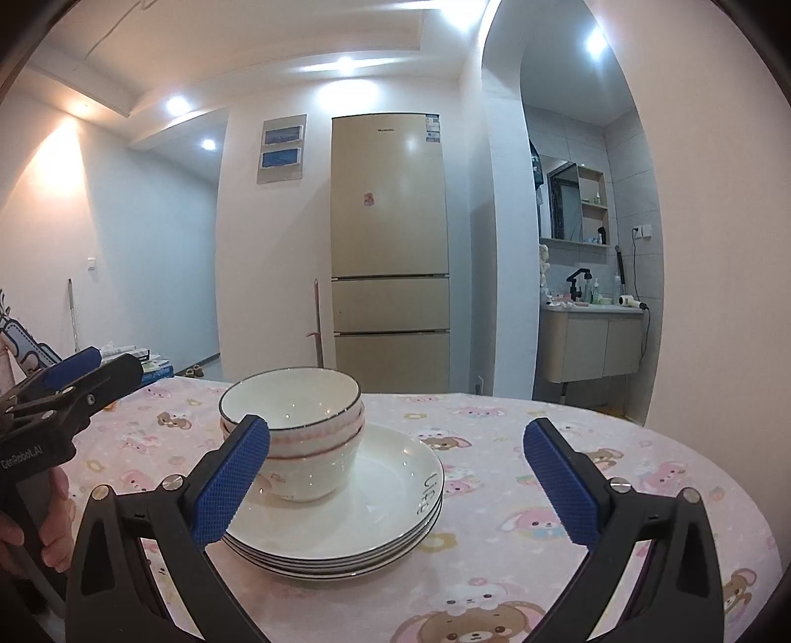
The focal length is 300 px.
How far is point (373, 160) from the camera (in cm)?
122.9
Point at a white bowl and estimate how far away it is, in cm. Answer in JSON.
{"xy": [314, 476], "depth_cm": 19.4}
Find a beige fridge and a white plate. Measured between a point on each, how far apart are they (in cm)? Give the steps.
Beige fridge: pixel (388, 219), depth ~ 127.1 cm
White plate: pixel (394, 487), depth ~ 25.6 cm
Difference across the image ~ 62.9 cm
Depth difference = 127.1 - 25.6 = 101.5 cm
Distance = sqrt(difference across the image**2 + depth difference**2) = sqrt(62.9**2 + 101.5**2) = 119.4 cm
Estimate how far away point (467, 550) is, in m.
0.187
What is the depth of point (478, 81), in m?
1.247
